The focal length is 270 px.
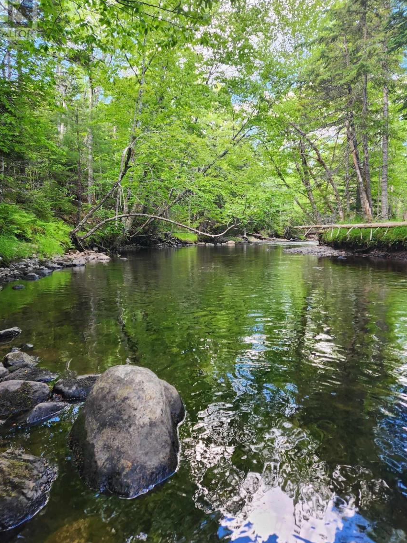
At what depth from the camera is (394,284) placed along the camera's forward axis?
8.85 metres

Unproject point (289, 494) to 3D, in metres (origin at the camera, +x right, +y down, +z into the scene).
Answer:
(0.63, 1.64, 2.00)

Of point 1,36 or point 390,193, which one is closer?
point 1,36

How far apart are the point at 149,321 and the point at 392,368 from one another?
4354 mm

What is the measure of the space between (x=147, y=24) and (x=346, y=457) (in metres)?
7.03

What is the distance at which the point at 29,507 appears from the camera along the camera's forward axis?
188 centimetres

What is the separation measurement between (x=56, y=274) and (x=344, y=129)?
909 inches

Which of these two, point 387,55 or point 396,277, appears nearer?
point 396,277

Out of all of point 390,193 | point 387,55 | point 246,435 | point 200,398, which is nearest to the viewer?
point 246,435

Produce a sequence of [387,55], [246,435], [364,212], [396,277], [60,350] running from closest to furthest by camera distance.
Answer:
1. [246,435]
2. [60,350]
3. [396,277]
4. [387,55]
5. [364,212]

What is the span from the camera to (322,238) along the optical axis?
81.1ft

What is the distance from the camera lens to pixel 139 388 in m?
2.55

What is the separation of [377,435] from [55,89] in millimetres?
14453

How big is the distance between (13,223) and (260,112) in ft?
50.9

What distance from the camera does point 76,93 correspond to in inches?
664

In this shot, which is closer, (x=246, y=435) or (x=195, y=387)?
(x=246, y=435)

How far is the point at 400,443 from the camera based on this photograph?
7.98ft

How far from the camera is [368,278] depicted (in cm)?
993

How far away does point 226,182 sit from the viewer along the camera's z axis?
21.8m

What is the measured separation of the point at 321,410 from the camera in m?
2.90

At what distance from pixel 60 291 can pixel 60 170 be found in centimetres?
1478

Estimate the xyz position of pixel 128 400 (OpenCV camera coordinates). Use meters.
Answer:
(-0.68, 1.17, 2.47)

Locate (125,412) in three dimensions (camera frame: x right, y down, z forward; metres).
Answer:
(-0.69, 1.25, 2.40)
